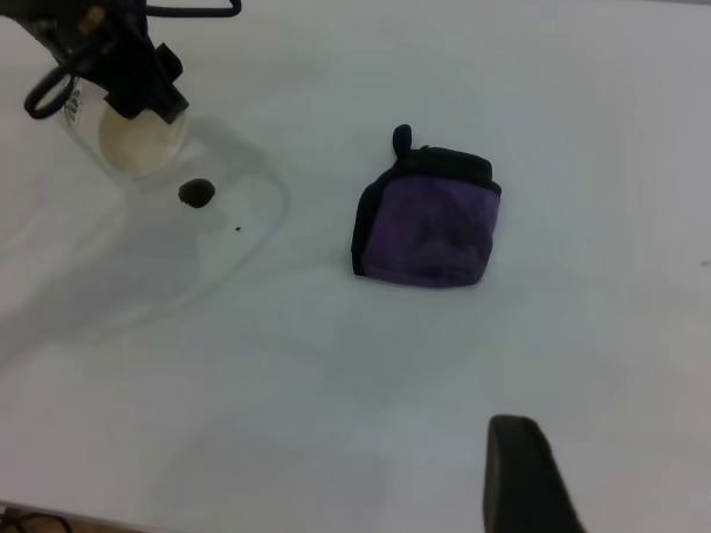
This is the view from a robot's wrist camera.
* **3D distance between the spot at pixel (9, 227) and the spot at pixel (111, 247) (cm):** 9.3
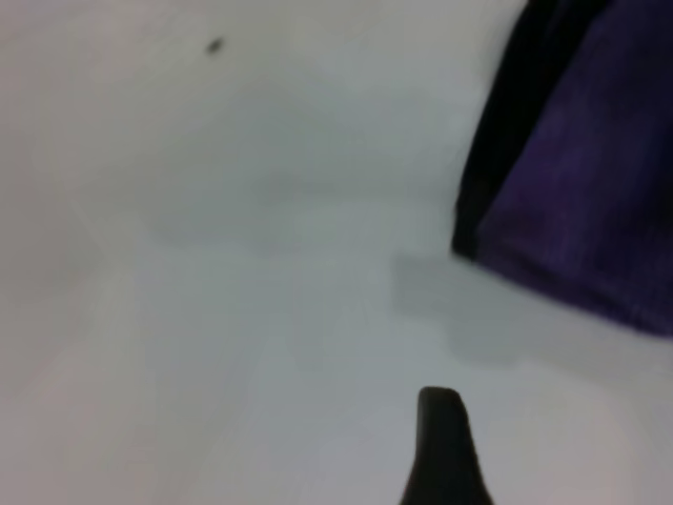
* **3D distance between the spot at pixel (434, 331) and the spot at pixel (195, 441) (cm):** 11.2
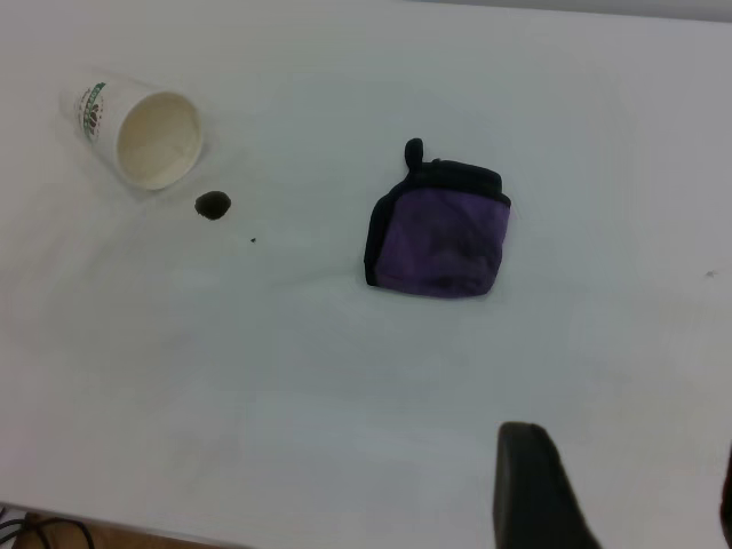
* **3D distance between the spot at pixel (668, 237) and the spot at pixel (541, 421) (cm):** 19.8
